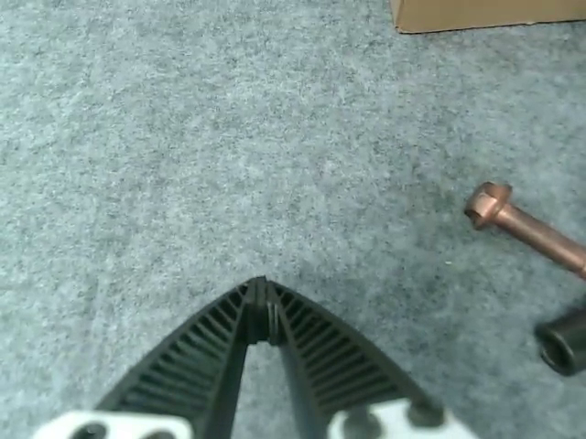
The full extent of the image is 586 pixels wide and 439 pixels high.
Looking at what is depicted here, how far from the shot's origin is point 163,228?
17.5cm

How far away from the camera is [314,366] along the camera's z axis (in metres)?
0.091

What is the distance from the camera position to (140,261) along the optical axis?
0.557 ft

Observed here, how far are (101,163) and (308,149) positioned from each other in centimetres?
9.4

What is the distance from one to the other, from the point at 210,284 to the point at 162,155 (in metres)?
0.066

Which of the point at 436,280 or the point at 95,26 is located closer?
the point at 436,280

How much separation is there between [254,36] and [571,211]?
16.8cm

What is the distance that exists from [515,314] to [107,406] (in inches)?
5.54

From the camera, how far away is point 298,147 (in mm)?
187

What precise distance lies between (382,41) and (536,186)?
0.101 m

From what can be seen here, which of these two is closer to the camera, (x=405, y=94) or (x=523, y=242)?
(x=523, y=242)

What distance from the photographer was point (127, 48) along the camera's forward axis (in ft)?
0.702

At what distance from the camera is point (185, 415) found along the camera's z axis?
77mm

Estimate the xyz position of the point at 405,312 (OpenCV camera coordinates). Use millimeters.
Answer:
(43, 35, 157)

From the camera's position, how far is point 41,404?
5.92 inches

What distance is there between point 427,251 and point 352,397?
0.314 feet

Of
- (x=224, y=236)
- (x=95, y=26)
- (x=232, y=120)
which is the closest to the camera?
(x=224, y=236)

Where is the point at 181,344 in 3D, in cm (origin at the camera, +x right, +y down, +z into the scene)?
(-2.6, 2.9, 9.7)

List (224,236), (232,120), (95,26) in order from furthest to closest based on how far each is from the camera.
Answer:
(95,26), (232,120), (224,236)

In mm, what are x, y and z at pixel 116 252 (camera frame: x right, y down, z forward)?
(-72, 14, 172)

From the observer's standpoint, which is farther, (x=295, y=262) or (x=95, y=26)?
(x=95, y=26)

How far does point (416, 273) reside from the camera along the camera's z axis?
0.162 metres

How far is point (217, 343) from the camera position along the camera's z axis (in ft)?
0.321
